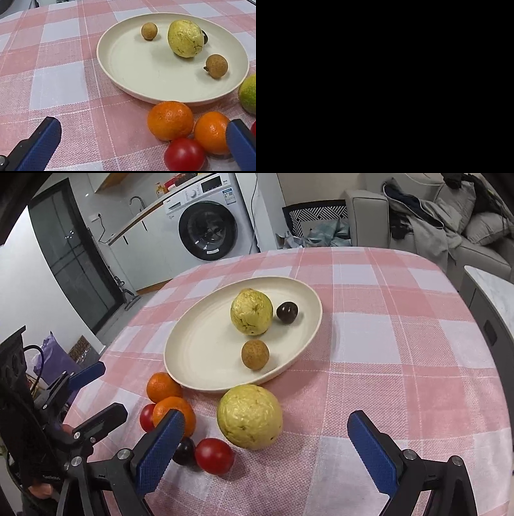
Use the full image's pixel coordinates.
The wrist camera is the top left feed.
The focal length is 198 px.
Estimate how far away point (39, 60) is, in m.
0.265
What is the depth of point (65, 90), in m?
0.219
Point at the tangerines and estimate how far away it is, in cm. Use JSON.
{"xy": [170, 120], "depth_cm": 14.7}
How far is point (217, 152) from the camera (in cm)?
13.9
